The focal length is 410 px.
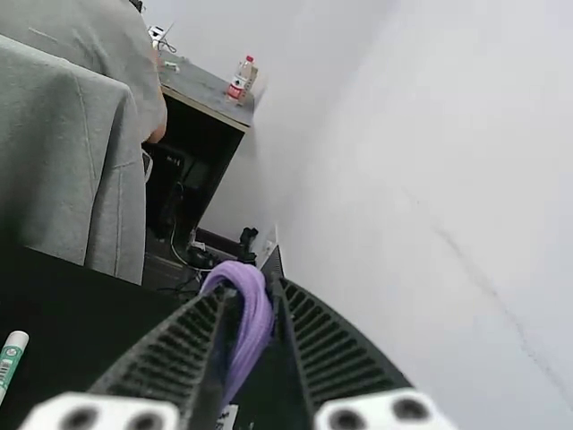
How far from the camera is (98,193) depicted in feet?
2.16

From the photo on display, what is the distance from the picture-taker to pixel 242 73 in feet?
7.22

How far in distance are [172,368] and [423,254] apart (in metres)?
0.87

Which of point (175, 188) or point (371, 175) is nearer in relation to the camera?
point (371, 175)

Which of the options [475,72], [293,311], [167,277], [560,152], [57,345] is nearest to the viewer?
[293,311]

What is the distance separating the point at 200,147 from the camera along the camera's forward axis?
6.932 ft

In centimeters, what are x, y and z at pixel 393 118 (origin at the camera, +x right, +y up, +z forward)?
(35.2, 28.7, 126.1)

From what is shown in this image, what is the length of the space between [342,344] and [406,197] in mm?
990

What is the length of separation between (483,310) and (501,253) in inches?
4.04

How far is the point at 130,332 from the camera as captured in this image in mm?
537

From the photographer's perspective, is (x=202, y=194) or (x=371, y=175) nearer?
(x=371, y=175)

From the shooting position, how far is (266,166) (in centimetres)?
226.8

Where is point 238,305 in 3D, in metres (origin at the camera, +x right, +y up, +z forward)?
(-0.013, -0.030, 0.128)

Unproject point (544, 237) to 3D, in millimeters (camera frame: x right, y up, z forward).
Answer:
(411, -42, 630)

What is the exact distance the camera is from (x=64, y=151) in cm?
62.6

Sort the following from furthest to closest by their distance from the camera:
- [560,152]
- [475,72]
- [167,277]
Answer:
1. [167,277]
2. [475,72]
3. [560,152]

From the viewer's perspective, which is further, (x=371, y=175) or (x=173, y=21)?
(x=173, y=21)

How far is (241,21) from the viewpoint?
2.12 metres

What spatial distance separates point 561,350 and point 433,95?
2.420 ft

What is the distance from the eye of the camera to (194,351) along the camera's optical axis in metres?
0.10

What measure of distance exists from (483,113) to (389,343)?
0.54 meters

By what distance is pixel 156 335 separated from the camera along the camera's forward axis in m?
0.10

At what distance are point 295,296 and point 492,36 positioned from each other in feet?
3.38
